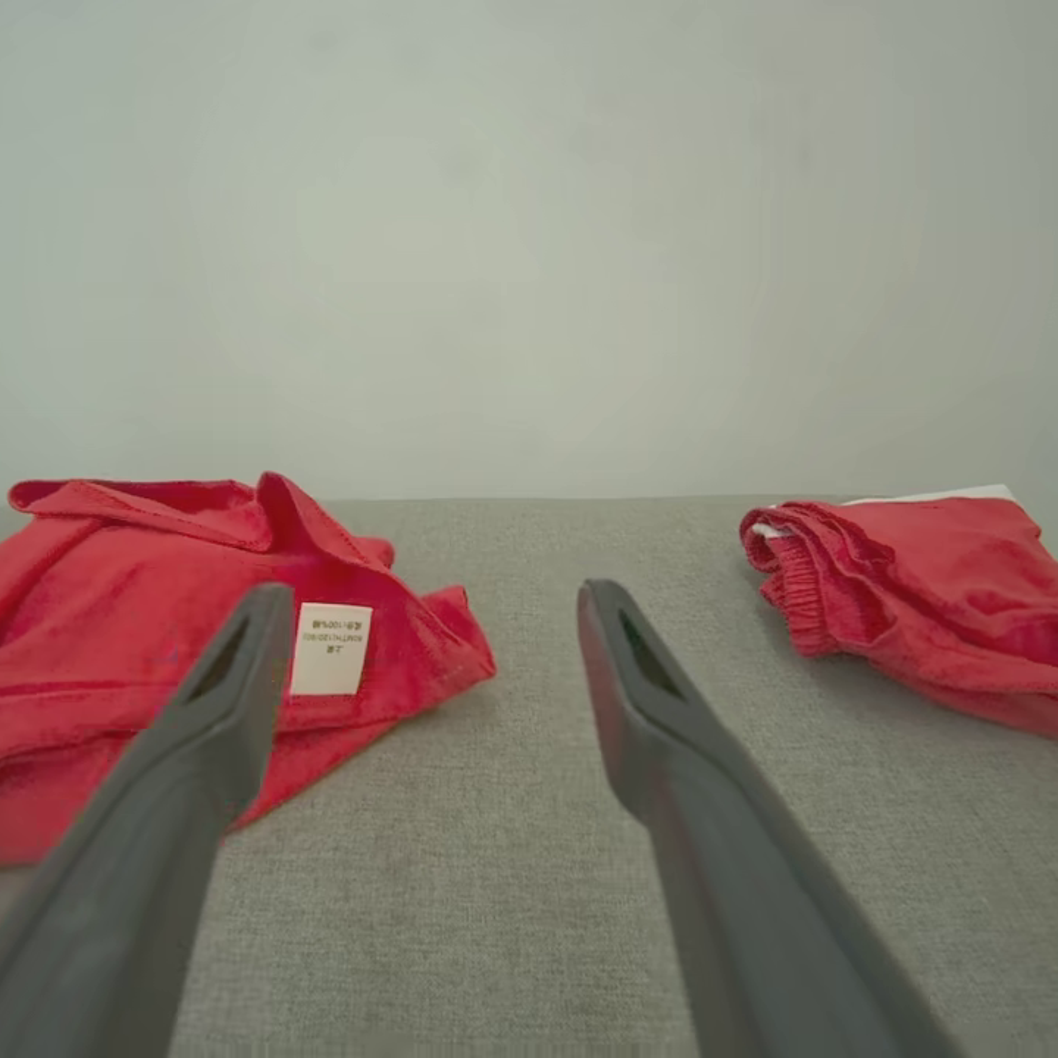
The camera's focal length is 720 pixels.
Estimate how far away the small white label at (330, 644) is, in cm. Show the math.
Physical size ≈ 3.2 cm
Endpoints: (324, 694), (336, 605)
Size in pixels = sqrt((336 - 324)^2 + (694 - 605)^2) = 90 px
Distance from the camera = focal length * physical size / size in pixels = 720 * 3.2 / 90 = 25.6 cm
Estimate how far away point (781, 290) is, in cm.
56.9
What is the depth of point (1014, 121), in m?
0.51
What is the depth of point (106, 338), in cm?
61.0
